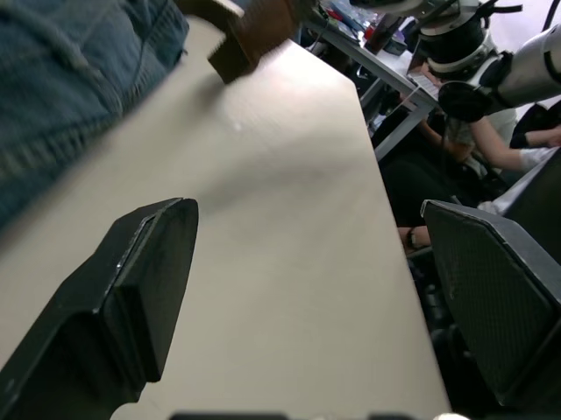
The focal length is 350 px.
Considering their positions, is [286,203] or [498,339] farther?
[286,203]

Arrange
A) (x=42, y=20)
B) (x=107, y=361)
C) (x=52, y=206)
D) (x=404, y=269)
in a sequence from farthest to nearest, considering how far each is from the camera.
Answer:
(x=404, y=269) → (x=42, y=20) → (x=52, y=206) → (x=107, y=361)

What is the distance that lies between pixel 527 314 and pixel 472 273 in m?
0.017

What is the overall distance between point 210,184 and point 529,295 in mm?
203

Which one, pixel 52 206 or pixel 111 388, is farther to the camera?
pixel 52 206

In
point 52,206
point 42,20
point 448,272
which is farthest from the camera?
point 42,20

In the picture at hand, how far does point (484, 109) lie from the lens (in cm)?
41.5

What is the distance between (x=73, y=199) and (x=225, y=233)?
85 mm

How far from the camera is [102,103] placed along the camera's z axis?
0.702 feet

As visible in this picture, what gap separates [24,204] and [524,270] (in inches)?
7.15

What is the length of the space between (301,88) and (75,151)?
0.340 metres

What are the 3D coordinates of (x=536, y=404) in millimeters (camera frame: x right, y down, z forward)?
(47, 36, 62)

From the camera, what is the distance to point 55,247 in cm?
15.4

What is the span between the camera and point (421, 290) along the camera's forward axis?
1.006 ft

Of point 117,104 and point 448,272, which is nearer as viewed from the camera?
point 448,272

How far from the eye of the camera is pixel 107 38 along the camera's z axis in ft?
0.847

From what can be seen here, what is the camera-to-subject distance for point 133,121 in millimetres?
239

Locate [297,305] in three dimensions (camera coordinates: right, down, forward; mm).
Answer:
(11, 59, 210)

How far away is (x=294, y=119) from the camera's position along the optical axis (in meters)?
0.390

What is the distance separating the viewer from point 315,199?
0.994 feet

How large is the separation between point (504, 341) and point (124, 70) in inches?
10.75

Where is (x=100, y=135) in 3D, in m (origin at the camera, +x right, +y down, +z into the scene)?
(-0.109, -0.045, 0.210)

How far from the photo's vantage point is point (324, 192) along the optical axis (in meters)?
0.319
